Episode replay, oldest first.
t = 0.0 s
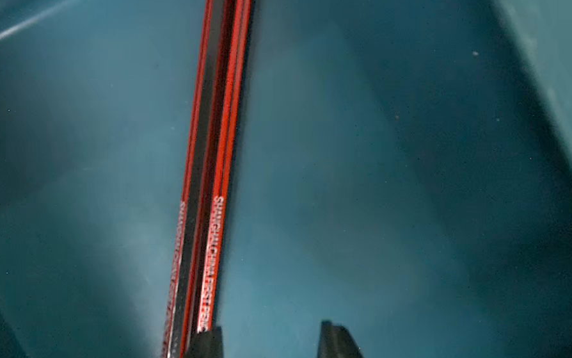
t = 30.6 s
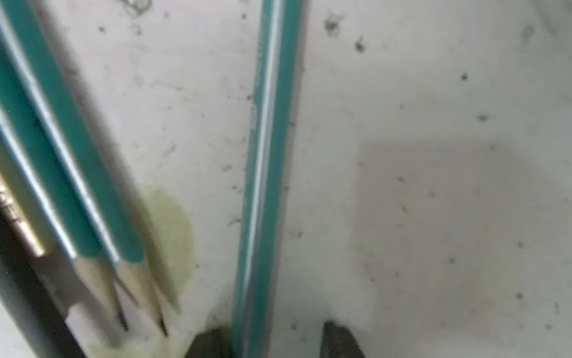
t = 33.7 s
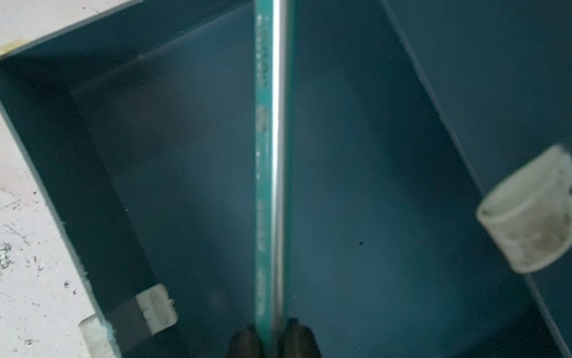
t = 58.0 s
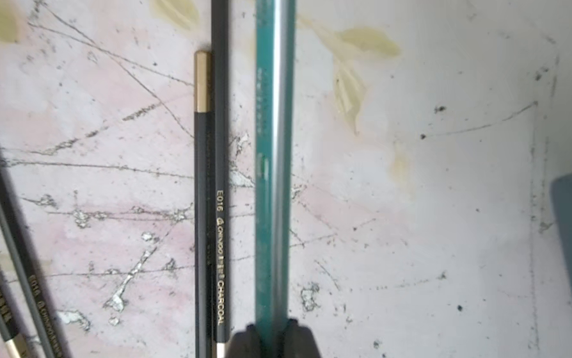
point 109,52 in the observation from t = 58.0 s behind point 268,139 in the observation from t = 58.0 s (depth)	10.2cm
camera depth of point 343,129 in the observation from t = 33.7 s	19.9cm
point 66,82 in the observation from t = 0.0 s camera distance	12.3cm
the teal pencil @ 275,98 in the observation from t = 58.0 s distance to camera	7.7cm
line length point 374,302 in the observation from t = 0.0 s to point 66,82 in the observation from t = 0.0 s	11.9cm
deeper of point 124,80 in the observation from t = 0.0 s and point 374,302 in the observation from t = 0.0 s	Point 374,302 in the observation from t = 0.0 s
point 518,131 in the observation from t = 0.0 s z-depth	15.2cm
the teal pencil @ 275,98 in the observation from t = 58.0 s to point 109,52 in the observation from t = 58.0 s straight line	13.6cm
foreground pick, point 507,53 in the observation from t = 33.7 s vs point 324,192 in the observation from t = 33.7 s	Point 507,53 in the observation from t = 33.7 s
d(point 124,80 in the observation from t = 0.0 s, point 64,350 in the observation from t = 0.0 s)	8.0cm
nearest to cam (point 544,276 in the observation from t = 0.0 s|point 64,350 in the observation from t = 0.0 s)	Point 64,350 in the observation from t = 0.0 s
